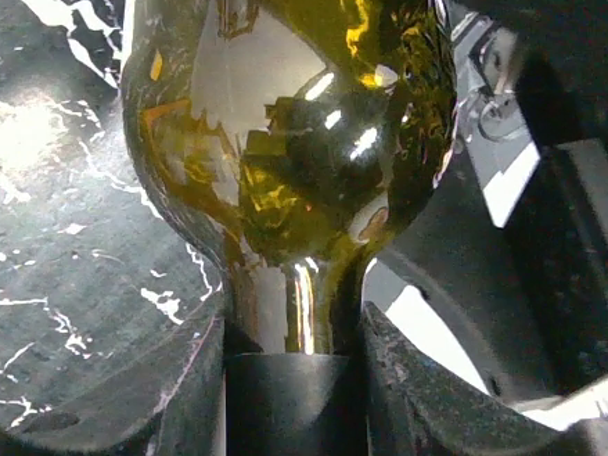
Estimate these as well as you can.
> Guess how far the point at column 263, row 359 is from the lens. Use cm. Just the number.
11.1
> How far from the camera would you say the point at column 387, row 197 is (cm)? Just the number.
11.4
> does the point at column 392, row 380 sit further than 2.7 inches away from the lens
Yep
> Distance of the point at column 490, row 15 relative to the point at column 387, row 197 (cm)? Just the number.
4.3
